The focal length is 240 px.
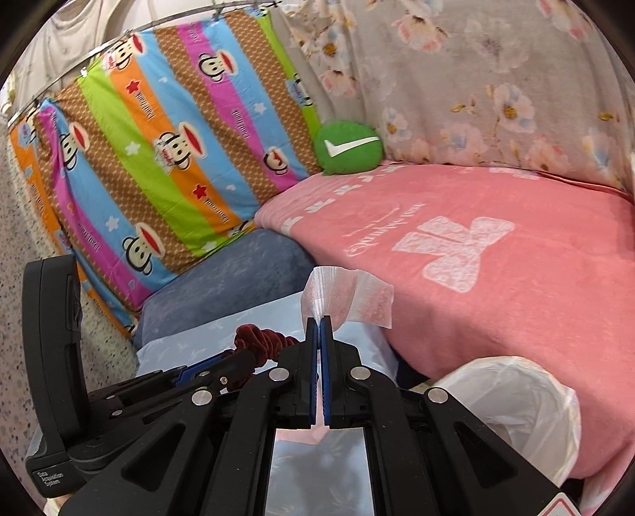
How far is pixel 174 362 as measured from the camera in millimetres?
535

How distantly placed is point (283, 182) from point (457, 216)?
864 mm

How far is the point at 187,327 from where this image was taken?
70.3 cm

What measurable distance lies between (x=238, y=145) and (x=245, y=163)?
94mm

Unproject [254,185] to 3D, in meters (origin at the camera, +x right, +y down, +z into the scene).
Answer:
(-0.300, -0.383, 1.079)

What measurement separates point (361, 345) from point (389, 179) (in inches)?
28.22

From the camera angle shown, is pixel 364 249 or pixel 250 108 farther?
pixel 250 108

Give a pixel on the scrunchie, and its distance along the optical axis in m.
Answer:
(263,343), 0.186 m

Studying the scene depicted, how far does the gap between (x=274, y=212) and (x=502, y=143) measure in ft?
3.209

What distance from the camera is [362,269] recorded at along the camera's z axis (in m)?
0.544

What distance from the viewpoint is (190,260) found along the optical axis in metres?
1.020

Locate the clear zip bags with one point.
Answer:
(349, 295)

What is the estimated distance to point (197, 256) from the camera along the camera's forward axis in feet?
3.399

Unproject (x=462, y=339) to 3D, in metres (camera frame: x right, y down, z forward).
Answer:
(0.240, 0.121, 0.349)

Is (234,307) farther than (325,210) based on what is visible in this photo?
No

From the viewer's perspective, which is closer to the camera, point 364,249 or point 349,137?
point 364,249

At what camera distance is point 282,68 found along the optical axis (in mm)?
927

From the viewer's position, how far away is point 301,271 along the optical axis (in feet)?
2.911

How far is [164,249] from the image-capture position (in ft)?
3.032
